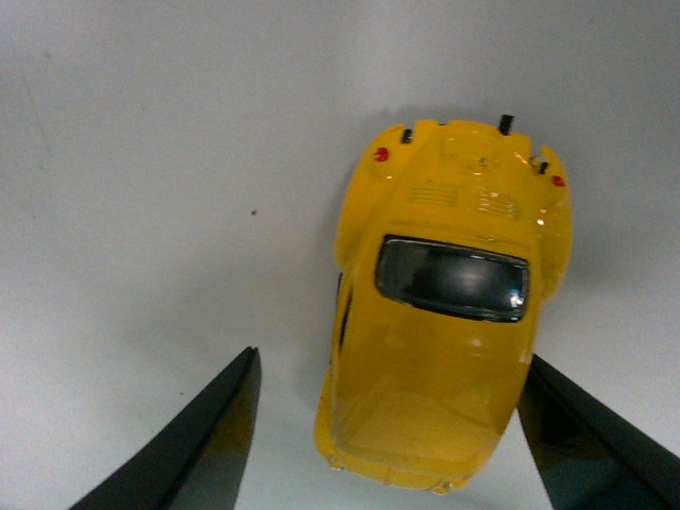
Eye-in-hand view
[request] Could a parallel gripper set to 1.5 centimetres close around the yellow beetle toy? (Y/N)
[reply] N
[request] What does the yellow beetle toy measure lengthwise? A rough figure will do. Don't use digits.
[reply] eight centimetres
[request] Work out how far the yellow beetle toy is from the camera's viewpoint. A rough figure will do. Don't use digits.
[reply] seven centimetres
